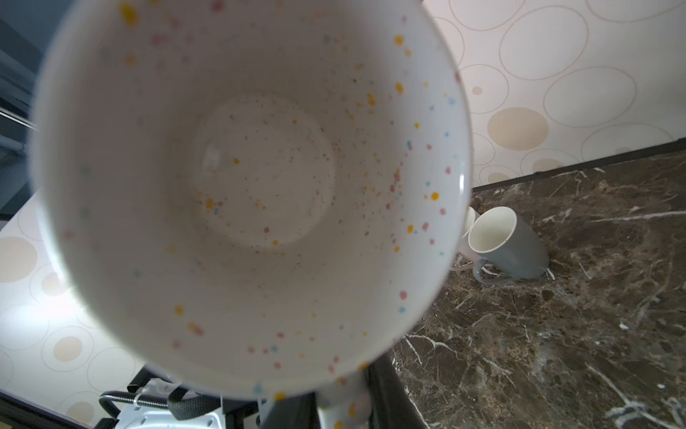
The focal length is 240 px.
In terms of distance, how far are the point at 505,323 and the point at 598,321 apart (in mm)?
116

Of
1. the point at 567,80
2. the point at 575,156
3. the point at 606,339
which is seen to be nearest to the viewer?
the point at 606,339

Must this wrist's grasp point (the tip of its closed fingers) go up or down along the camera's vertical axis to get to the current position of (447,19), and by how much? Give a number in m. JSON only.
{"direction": "up", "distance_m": 0.343}

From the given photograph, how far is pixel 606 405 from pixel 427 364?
0.857 ft

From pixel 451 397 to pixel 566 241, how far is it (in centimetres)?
30.0

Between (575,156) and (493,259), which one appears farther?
(575,156)

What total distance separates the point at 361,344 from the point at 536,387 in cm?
39.2

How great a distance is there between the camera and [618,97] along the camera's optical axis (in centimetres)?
35.1

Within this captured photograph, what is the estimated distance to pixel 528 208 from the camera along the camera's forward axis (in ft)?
1.547

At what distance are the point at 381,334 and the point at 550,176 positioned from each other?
582 mm

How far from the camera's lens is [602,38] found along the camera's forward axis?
310 millimetres

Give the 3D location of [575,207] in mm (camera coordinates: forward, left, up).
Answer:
(396, -385, 7)

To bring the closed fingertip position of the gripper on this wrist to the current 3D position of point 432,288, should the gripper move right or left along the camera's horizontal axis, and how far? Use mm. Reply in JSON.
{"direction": "right", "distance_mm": 27}

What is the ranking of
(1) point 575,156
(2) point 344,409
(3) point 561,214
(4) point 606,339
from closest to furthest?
(2) point 344,409
(4) point 606,339
(3) point 561,214
(1) point 575,156

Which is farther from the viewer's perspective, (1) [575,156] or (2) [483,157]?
(2) [483,157]

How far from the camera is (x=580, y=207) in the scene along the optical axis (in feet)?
1.274

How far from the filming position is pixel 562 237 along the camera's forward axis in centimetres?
38.8

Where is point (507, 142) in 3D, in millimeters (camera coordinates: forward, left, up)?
(517, -356, 140)

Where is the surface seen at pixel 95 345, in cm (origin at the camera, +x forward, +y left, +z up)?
(62.7, 64.7, -32.8)

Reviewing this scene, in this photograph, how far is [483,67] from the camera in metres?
0.419

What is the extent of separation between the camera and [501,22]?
1.159ft

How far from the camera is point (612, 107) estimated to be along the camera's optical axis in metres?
0.365

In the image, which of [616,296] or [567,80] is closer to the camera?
[616,296]

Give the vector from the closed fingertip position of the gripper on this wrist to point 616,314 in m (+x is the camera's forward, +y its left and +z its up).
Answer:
(0.191, -0.327, -0.064)

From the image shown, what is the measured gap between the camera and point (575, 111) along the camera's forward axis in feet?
1.302

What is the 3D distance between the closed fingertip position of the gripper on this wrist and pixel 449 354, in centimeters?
44.8

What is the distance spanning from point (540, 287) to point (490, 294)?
0.271 ft
